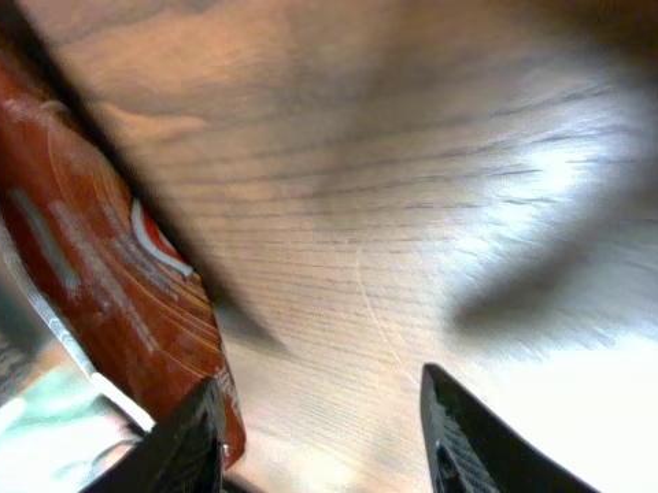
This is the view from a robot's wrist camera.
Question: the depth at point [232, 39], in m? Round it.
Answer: 0.08

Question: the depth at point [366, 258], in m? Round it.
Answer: 0.10

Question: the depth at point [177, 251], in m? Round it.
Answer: 0.16

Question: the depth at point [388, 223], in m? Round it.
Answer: 0.09

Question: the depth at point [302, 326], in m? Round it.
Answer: 0.14

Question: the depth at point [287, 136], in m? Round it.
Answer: 0.09

